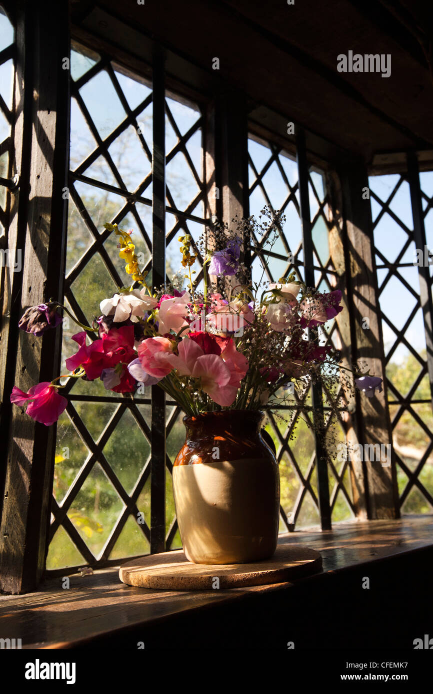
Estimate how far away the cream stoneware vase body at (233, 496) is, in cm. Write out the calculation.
Edges: (226, 410), (226, 563)
Real size ~ 28.3 cm
Apparent size = 563 - 410 = 153 px
Focal length ~ 520 px
Distance = focal length * real size / apparent size = 520 * 28.3 / 153 = 96.2 cm
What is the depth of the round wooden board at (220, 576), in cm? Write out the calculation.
Edges: (118, 574), (322, 564)
Real size ~ 35.6 cm
Apparent size = sqrt((322 - 118)**2 + (574 - 564)**2) = 204 px
Distance = focal length * real size / apparent size = 520 * 35.6 / 204 = 90.7 cm
